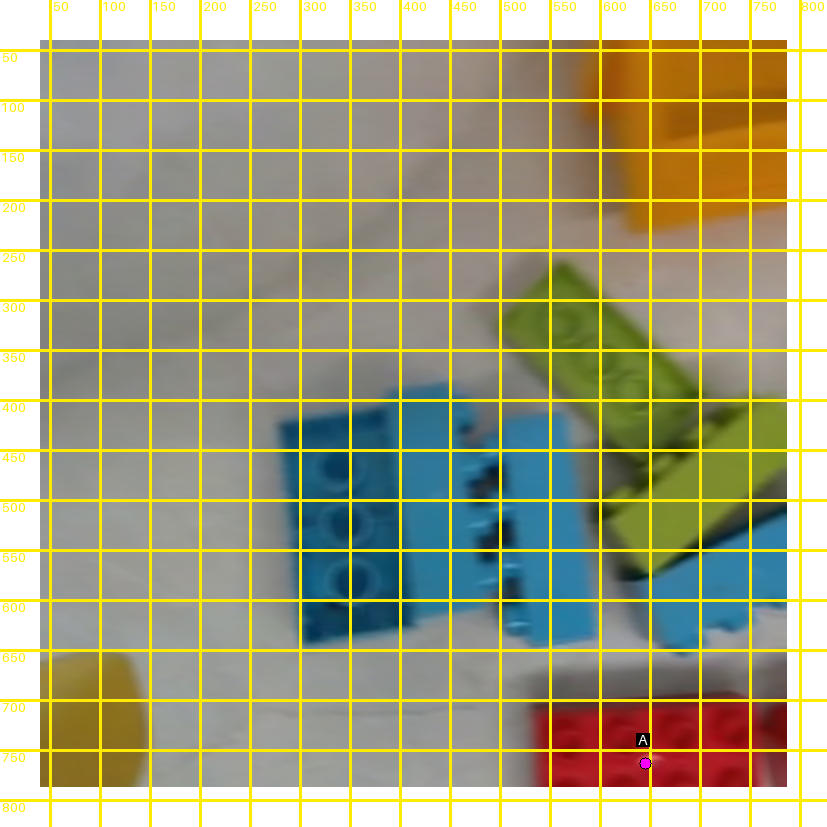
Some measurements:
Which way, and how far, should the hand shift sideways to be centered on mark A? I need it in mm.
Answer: 29 mm to the right
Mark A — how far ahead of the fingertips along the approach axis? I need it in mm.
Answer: roughly 105 mm
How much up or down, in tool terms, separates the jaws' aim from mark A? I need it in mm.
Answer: 137 mm down
